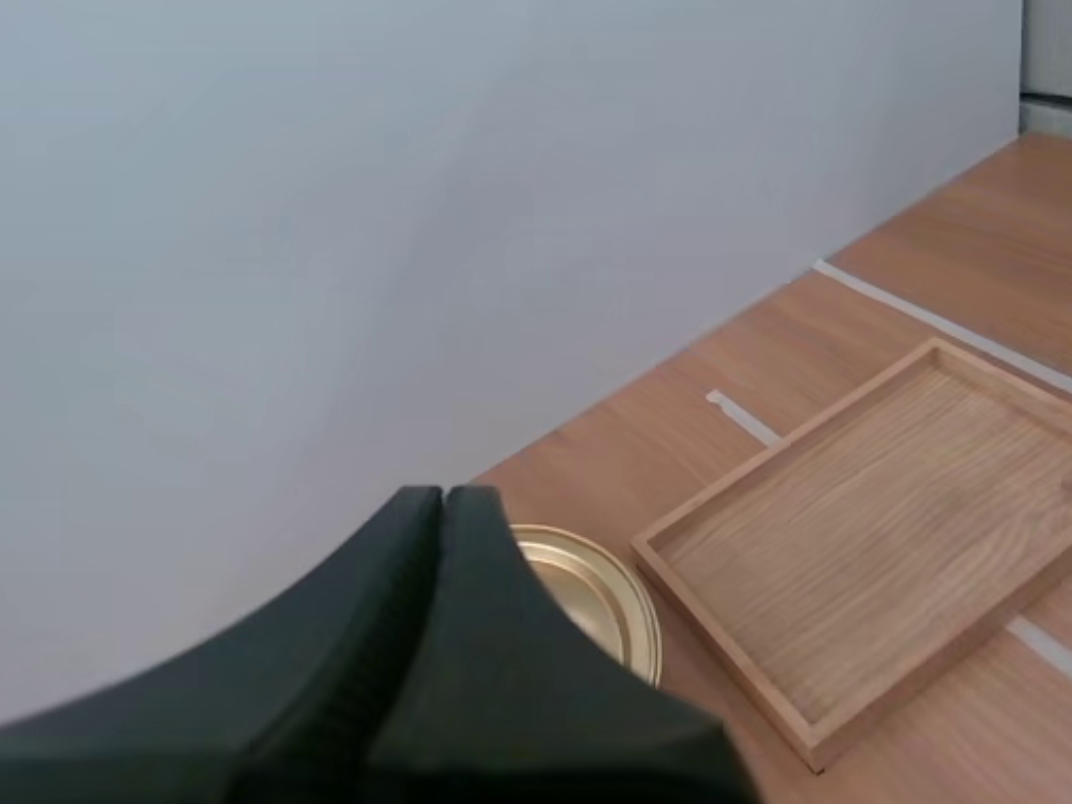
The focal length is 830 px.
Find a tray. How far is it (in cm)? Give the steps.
Position in the image: (865, 551)
Edge pixels: (829, 411), (997, 625)
Size in the image = √((997 - 829)² + (625 - 411)²) = 272 px
Actual size ≈ 16.2 cm
Distance from the camera = focal length · actual size / size in the image = 830 · 16.2 / 272 = 49.4 cm
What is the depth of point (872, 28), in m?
0.629
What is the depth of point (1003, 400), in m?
0.525
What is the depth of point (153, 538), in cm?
52.2
